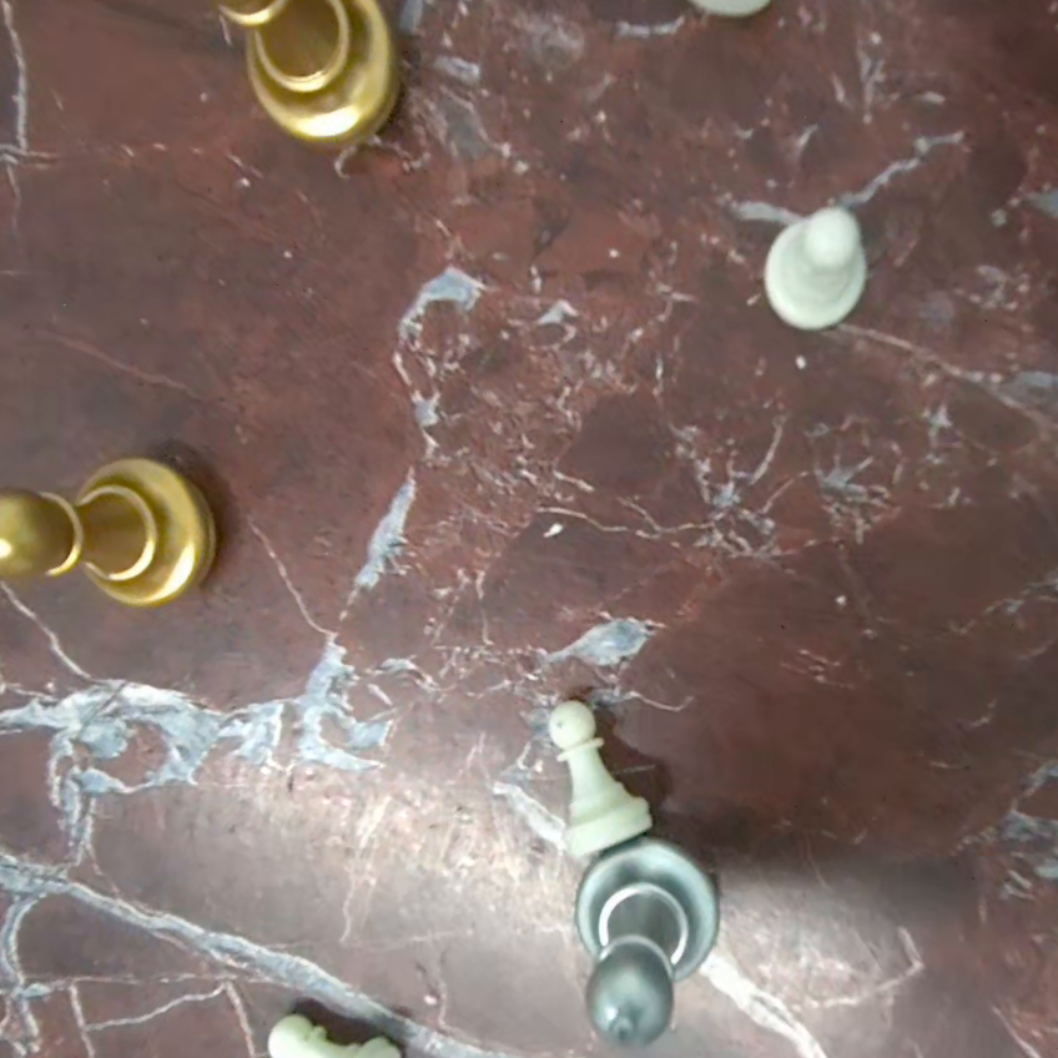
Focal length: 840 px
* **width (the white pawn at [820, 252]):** 1.6 cm
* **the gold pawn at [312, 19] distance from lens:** 13.3 cm
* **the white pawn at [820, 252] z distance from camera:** 13.3 cm
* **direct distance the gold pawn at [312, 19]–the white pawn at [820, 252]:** 8.7 cm
